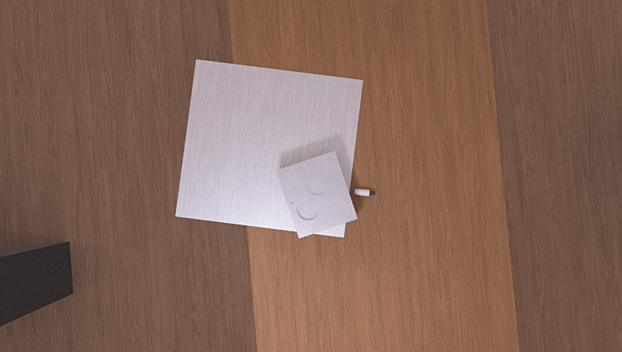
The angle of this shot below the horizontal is 89 degrees.
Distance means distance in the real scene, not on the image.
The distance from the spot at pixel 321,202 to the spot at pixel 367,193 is 11 centimetres.
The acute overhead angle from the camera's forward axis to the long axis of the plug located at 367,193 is 85 degrees.
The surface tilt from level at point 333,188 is 1 degree.
